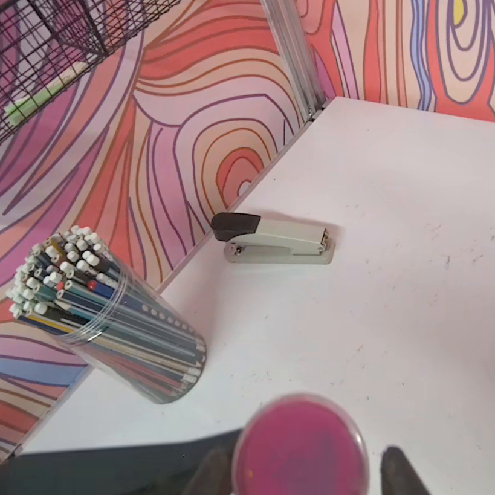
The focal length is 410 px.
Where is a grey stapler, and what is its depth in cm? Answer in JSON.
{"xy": [261, 239], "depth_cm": 48.5}
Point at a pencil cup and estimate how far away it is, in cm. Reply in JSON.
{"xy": [136, 340], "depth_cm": 37.8}
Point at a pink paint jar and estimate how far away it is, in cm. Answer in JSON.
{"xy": [301, 456], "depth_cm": 10.3}
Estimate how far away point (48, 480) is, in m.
0.105
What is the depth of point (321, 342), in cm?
42.4
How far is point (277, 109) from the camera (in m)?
0.688
